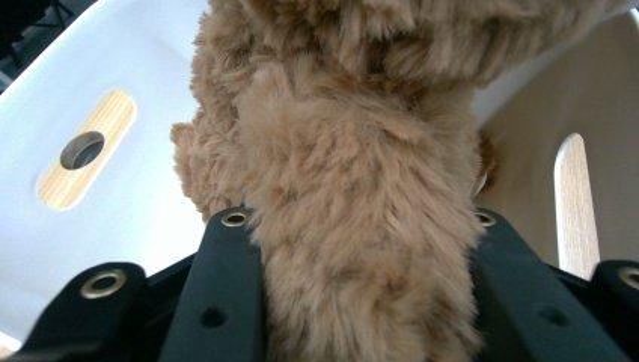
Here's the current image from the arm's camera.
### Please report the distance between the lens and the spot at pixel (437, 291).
The spot at pixel (437, 291) sits about 6.1 cm away.

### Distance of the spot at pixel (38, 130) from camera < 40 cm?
Yes.

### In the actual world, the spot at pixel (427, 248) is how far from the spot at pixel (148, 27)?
They're about 24.6 cm apart.

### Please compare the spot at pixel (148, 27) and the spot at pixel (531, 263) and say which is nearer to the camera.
It's the spot at pixel (531, 263).

